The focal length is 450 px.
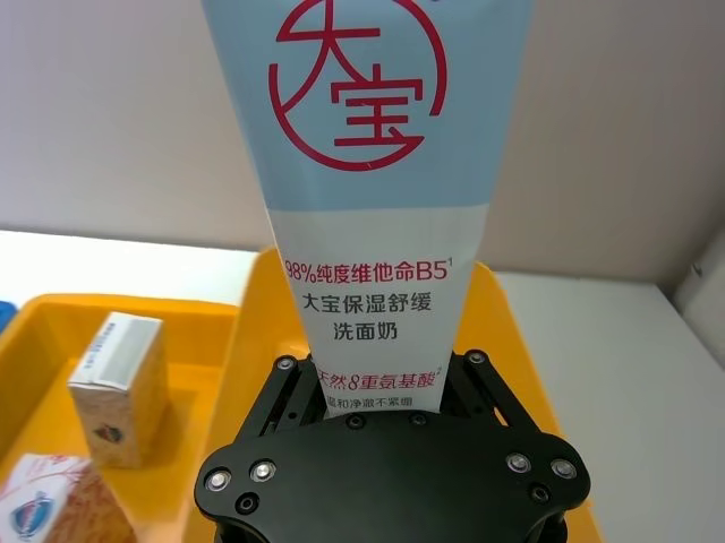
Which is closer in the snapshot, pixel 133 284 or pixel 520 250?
pixel 133 284

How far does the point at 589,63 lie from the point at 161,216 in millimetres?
474

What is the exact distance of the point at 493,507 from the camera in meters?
0.10

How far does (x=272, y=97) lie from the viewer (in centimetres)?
7.4

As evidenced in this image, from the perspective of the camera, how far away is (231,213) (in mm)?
517

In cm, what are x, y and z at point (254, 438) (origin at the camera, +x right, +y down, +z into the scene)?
(-2.9, 4.4, 11.7)

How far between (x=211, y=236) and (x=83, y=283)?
0.472ft

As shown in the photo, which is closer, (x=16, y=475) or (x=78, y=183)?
(x=16, y=475)

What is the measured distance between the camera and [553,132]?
1.443 feet

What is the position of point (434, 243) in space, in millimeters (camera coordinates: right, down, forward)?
(15, -5, 93)

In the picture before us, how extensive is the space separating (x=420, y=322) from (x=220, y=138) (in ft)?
1.35

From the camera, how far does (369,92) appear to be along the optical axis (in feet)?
0.24

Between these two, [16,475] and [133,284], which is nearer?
[16,475]

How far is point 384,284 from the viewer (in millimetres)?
99

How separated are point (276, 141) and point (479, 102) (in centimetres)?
3.6

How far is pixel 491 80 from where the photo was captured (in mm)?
74

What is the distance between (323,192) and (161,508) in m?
0.31

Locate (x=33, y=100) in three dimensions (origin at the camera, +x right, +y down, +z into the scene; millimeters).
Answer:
(-320, -164, 426)

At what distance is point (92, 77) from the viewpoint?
16.20 inches

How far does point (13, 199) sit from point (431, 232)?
58.5 centimetres

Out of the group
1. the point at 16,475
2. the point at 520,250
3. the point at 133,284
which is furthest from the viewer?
the point at 520,250

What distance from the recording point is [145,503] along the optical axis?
0.30 meters

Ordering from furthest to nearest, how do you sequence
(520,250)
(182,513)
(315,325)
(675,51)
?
(520,250) → (675,51) → (182,513) → (315,325)
